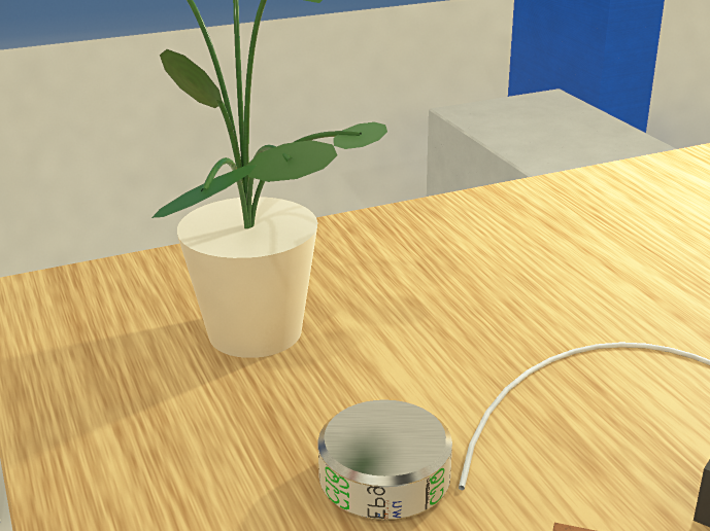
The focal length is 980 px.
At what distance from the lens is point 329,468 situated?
59.9 cm

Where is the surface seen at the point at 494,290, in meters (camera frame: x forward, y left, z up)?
(0.849, -0.121, -0.022)

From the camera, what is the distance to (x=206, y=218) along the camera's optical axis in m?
0.76

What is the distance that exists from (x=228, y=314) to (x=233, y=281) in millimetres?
34

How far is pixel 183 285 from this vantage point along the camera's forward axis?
0.86 meters

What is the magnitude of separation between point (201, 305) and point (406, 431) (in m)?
0.21

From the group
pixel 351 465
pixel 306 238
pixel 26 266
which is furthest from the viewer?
pixel 26 266

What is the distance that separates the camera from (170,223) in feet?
9.49

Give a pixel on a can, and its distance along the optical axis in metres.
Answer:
(384, 460), 0.597 metres

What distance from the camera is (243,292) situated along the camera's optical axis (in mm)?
721

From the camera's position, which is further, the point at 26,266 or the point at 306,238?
the point at 26,266

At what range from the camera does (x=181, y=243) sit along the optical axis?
28.64 inches

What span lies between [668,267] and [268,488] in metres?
0.45

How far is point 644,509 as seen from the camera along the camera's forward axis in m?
0.60

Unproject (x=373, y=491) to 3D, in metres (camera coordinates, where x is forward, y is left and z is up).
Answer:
(0.585, -0.011, -0.135)

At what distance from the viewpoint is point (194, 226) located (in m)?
0.75

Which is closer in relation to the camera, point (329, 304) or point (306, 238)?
point (306, 238)

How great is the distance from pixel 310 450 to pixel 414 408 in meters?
0.08
